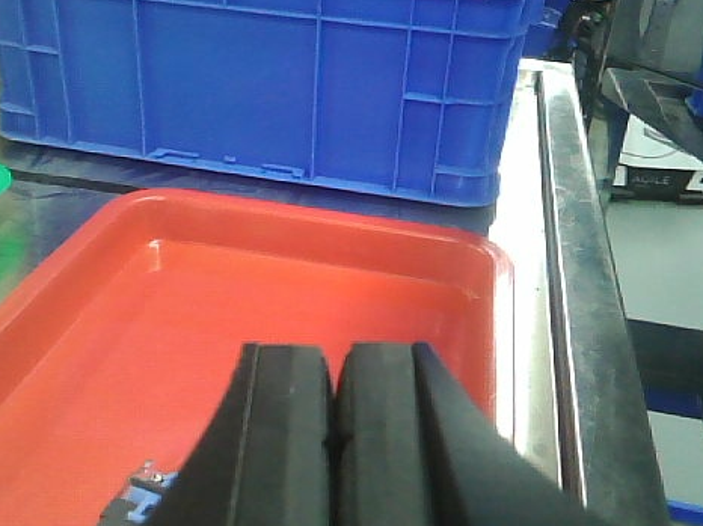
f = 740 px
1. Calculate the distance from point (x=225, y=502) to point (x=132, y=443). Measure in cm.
Estimated: 29 centimetres.
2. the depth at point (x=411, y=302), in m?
Looks like 0.46 metres.
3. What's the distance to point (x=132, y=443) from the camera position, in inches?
I'd estimate 14 inches.
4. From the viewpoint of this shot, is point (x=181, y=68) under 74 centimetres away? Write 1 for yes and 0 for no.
1
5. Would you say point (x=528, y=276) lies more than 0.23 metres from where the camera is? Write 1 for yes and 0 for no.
1
